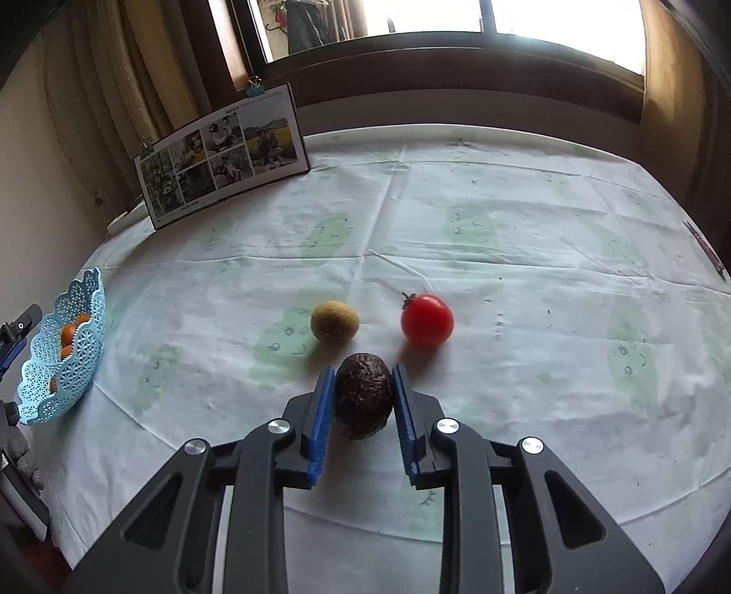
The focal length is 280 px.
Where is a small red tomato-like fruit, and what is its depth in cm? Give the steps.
Location: (427, 320)
Endpoints: (427, 293), (427, 347)
Apparent size = 347 - 293 = 54 px
Physical size: about 2.9 cm
Distance from the camera = focal length * physical size / apparent size = 280 * 2.9 / 54 = 15.0 cm
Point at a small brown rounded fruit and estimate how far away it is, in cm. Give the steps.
Location: (333, 322)
Endpoints: (310, 321), (359, 321)
Apparent size = 359 - 310 = 49 px
Physical size: about 2.8 cm
Distance from the camera = focal length * physical size / apparent size = 280 * 2.8 / 49 = 16.0 cm
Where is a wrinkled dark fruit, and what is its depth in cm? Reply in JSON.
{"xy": [364, 392], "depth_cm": 10.3}
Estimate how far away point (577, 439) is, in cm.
9.8
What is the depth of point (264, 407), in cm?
14.7
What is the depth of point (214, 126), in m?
0.317
